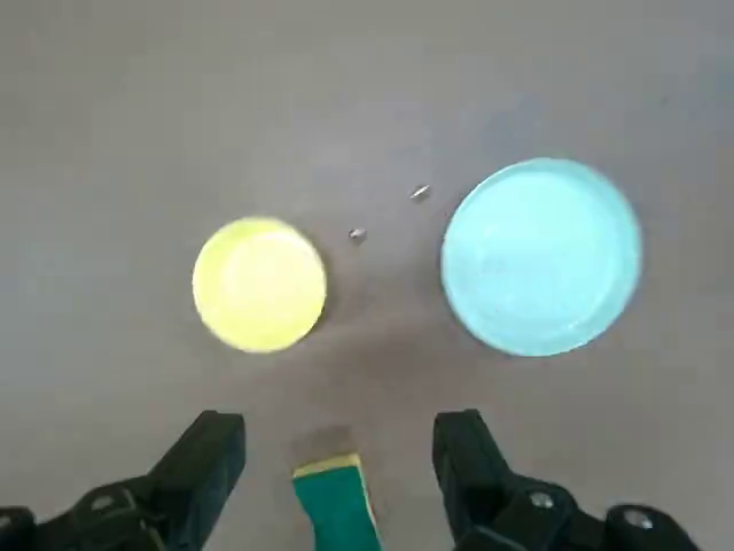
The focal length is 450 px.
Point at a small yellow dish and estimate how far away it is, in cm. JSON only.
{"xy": [258, 284], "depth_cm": 43.1}
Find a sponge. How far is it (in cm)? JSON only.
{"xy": [338, 505], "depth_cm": 44.1}
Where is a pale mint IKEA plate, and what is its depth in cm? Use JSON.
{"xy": [541, 255], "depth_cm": 42.8}
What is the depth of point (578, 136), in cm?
41.5
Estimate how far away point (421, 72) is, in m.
0.41
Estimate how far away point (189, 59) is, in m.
0.41
